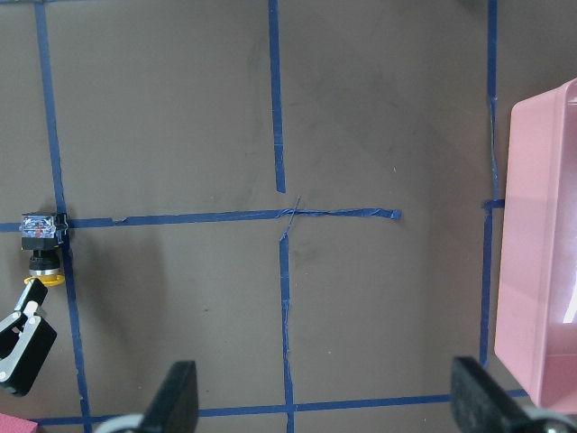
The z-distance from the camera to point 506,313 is 0.473 m.
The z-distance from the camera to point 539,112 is 0.406 m.
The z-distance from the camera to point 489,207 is 0.477 m.
